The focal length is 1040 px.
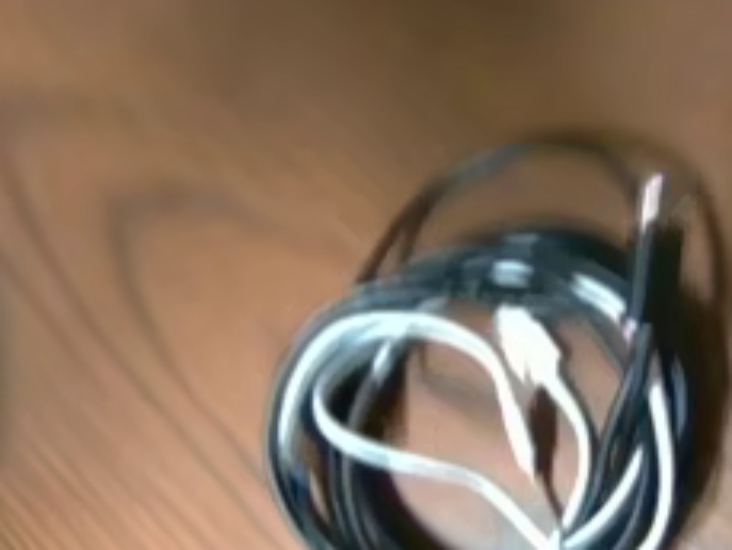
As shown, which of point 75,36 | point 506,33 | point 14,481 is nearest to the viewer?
point 506,33

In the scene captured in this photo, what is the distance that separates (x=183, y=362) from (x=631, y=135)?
182mm

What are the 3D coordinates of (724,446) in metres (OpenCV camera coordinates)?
(0.103, 0.049, 0.287)

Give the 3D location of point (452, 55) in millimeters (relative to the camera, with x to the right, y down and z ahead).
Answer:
(31, -75, 363)

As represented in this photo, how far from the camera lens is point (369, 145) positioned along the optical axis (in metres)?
0.37

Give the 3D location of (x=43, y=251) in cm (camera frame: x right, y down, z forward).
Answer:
(-13.0, -0.9, 44.1)

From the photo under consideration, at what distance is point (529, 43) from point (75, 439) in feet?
0.74

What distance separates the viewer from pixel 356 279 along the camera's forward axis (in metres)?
0.36

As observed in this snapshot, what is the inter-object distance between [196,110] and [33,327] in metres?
0.11

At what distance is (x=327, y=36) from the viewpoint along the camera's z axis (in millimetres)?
392

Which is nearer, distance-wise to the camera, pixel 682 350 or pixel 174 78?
pixel 682 350

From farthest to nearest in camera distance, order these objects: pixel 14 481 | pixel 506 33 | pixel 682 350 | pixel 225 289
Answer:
pixel 14 481, pixel 225 289, pixel 506 33, pixel 682 350

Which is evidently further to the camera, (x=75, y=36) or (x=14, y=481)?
(x=75, y=36)

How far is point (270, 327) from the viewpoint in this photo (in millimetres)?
376

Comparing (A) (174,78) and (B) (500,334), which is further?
(A) (174,78)

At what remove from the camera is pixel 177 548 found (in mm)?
375

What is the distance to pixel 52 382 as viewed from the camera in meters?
0.42

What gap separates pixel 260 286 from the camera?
0.38m

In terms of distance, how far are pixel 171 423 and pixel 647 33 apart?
21.6 centimetres

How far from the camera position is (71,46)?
1.505 ft

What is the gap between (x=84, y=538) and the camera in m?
0.40

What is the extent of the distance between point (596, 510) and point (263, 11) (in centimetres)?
22.9

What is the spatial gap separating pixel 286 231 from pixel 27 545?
0.16 meters
